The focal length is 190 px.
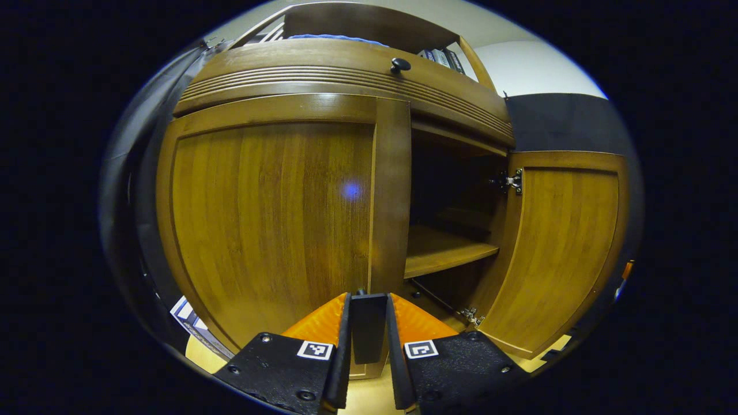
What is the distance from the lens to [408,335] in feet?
0.25

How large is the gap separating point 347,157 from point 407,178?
0.184ft

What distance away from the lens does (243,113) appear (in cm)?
11.3

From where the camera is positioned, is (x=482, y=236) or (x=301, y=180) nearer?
(x=301, y=180)

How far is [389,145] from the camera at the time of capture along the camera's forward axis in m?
0.15

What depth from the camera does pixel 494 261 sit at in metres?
0.31

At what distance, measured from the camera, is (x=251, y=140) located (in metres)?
0.12

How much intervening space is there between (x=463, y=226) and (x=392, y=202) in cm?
31.3

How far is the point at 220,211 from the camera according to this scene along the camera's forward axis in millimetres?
128

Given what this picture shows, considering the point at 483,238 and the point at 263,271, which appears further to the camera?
the point at 483,238

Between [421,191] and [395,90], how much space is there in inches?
15.97

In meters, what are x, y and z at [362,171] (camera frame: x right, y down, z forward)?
(-0.005, -0.037, 0.153)

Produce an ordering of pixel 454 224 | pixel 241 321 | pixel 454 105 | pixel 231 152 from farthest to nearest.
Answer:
pixel 454 224 → pixel 454 105 → pixel 241 321 → pixel 231 152

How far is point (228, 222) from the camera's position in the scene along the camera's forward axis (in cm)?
13.1

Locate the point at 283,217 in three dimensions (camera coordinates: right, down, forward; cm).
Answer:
(-7.2, 0.8, 14.5)

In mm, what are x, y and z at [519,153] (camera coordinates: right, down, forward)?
(270, -115, 232)

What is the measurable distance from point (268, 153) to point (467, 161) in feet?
1.31

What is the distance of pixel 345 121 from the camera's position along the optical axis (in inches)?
5.39

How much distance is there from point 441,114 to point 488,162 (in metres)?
0.20

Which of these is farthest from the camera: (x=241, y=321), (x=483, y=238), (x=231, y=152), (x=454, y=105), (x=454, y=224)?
(x=454, y=224)

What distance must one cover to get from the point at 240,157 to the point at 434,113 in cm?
21.3

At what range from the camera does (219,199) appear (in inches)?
4.97

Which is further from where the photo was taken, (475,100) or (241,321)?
(475,100)
